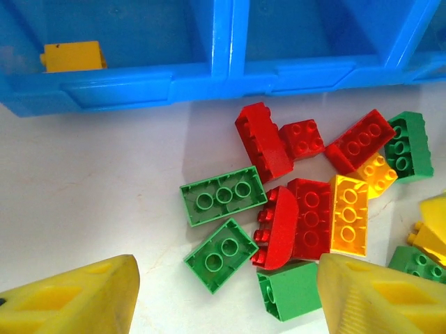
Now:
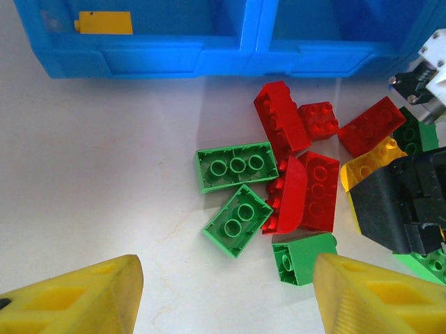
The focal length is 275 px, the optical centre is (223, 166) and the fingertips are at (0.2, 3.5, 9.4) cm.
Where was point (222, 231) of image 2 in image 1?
[203, 265]
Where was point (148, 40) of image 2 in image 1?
[114, 74]
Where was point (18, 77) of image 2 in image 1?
out of view
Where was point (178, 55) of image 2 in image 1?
[147, 86]
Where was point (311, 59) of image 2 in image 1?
[291, 78]
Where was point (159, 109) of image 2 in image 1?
[137, 138]
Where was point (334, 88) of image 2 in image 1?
[321, 102]
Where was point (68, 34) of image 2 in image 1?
[29, 75]
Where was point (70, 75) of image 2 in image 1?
[37, 113]
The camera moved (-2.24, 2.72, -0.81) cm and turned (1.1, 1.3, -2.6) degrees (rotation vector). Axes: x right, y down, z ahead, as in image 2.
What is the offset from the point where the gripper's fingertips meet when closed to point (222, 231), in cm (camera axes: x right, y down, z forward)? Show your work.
In image 1: (203, 265)
Lens distortion: small
Without the rotation = (203, 265) rotated by (-1.1, -1.3, 2.6) degrees = (192, 270)
Disparity in y = 270 - 231 = 39 px
Pixels from centre = 270 - 166 = 104 px
Depth = (focal length * move down - pixels from centre * move ahead) / disparity = (275 * 2.72 - 104 * (-0.81)) / 39 = (748 - (-84.24)) / 39 = 832.24 / 39 = 21.3 cm
Right of the camera = (x - centre x) * depth / focal length = (222 - 223) * 21.3 / 275 = -0.1 cm
Down from the camera = (y - centre y) * depth / focal length = (231 - 166) * 21.3 / 275 = 5.0 cm
From the fingertips = (right, down, depth) - fingertips = (-0.1, 5.0, 21.3) - (0.2, 3.5, 9.4) = (-0.3, 1.5, 11.9) cm
Would closing now pinch that exact spot? no
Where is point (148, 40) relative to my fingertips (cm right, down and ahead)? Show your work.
In image 1: (114, 74)
Lens distortion: small
Without the rotation = (114, 74) rotated by (-1.1, -1.3, 2.6) degrees = (112, 74)
Disparity in x = 112 - 148 = -36 px
Pixels from centre = 112 - 223 = -111 px
Depth = (focal length * move right - pixels from centre * move ahead) / disparity = (275 * (-2.24) - (-111) * (-0.81)) / (-36) = (-616 - 89.91) / (-36) = -705.91 / (-36) = 19.6 cm
Right of the camera = (x - centre x) * depth / focal length = (148 - 223) * 19.6 / 275 = -5.3 cm
Down from the camera = (y - centre y) * depth / focal length = (40 - 166) * 19.6 / 275 = -9.0 cm
From the fingertips = (right, down, depth) - fingertips = (-5.3, -9.0, 19.6) - (0.2, 3.5, 9.4) = (-5.5, -12.5, 10.2) cm
Would closing now pinch that exact spot? no
